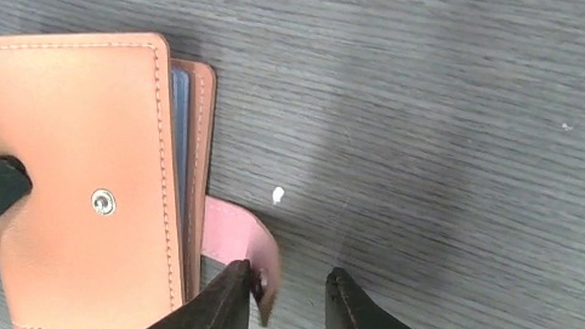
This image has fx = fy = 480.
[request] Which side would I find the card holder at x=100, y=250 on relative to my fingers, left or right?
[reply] left
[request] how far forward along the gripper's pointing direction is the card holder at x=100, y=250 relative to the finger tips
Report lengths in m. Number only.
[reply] 0.011
